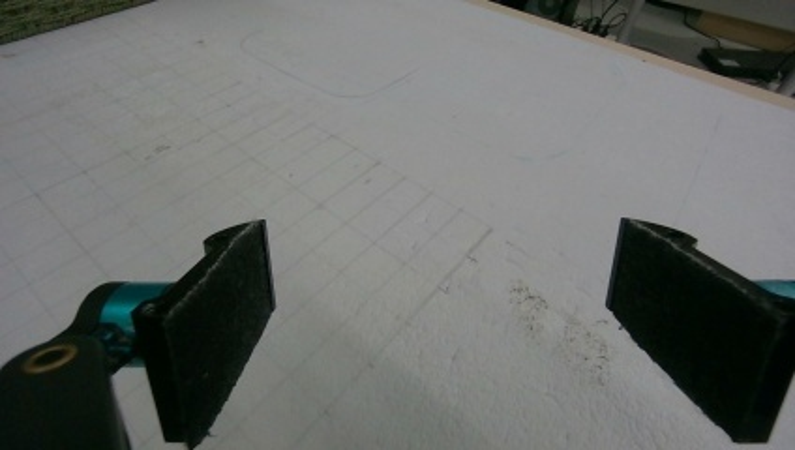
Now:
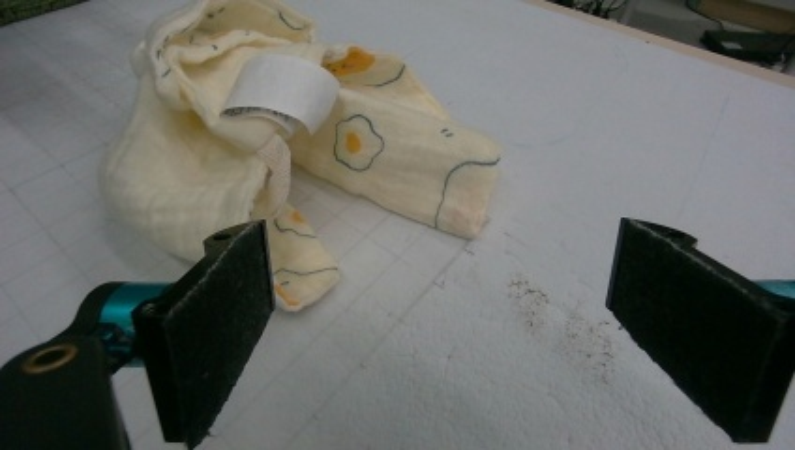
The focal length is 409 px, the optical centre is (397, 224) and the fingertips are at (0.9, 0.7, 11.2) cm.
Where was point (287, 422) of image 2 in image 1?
[301, 416]
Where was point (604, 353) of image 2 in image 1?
[601, 356]
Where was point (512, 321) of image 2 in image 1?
[513, 325]
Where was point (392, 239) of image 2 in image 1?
[399, 245]
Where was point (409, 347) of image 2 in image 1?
[415, 348]
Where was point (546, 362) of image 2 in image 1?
[545, 364]
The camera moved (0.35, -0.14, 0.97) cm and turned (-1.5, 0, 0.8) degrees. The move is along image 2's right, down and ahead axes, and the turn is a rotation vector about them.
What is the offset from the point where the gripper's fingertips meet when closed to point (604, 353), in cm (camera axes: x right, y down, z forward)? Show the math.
In image 1: (601, 356)
Lens distortion: small, but the parallax is too slight for a reliable depth
Depth by eye ≈ 15.9 cm
Right of the camera = (x - centre x) * depth / focal length = (604 - 397) * 15.9 / 409 = 8.0 cm
Down from the camera = (y - centre y) * depth / focal length = (353 - 224) * 15.9 / 409 = 5.0 cm
From the fingertips = (right, down, depth) - fingertips = (8.0, 5.0, 15.9) - (0.9, 0.7, 11.2) = (7.1, 4.3, 4.7) cm
Between the fingers? no
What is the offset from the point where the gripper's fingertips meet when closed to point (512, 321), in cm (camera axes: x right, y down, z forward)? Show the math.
In image 1: (513, 325)
Lens distortion: small
With the camera's turn undone = (513, 325) rotated by (1.5, 0, -0.8) degrees = (514, 312)
Parallax in y = 312 - 321 = -9 px, too small to triangulate
Depth by eye ≈ 16.7 cm
Right of the camera = (x - centre x) * depth / focal length = (512 - 397) * 16.7 / 409 = 4.7 cm
Down from the camera = (y - centre y) * depth / focal length = (321 - 224) * 16.7 / 409 = 4.0 cm
From the fingertips = (right, down, depth) - fingertips = (4.7, 4.0, 16.7) - (0.9, 0.7, 11.2) = (3.8, 3.3, 5.5) cm
Between the fingers? no
